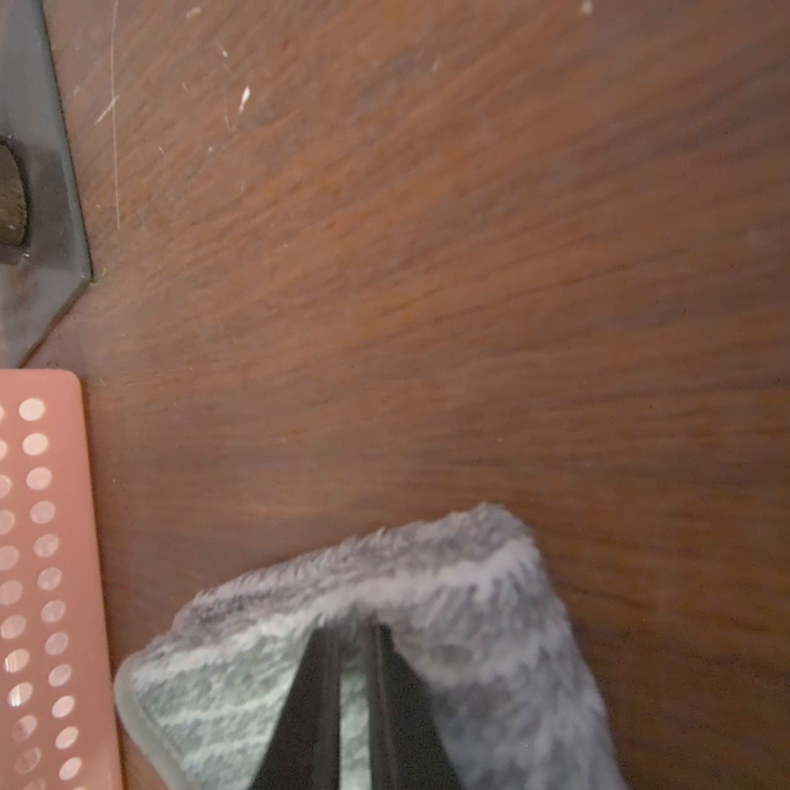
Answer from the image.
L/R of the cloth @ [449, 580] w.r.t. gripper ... Right.
